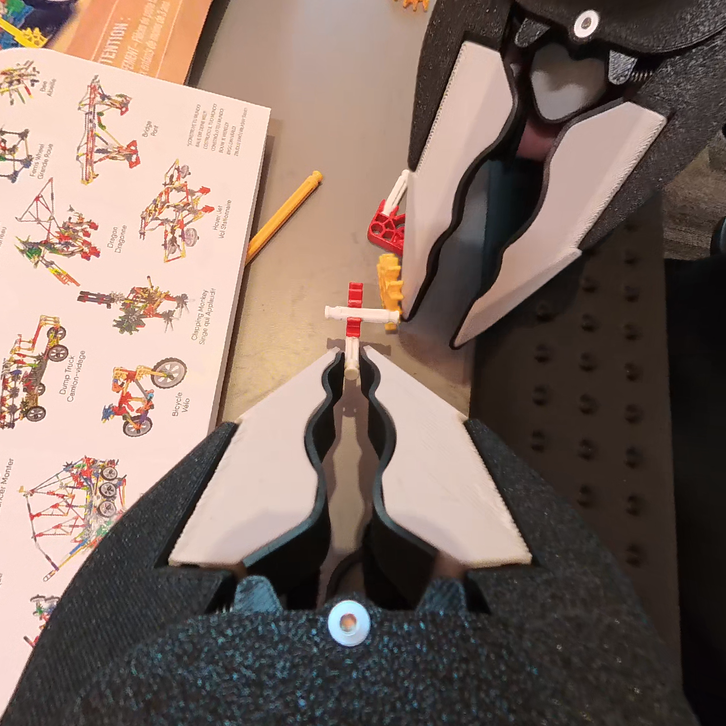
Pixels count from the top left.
The surface at (53,309) is at a depth of 6.1 inches.
The vector from the surface at (205,463) to the surface at (29,155) has a length of 7.5 inches.
The depth gap between the surface at (205,463) and the farther surface at (303,343) is 4.1 inches.
Measured from the camera, the surface at (717,421) is 7.8 inches away.
The surface at (395,5) has a depth from the camera of 10.1 inches.
Checking the surface at (173,67) against the surface at (29,155), the farther from the camera turns out to be the surface at (173,67).
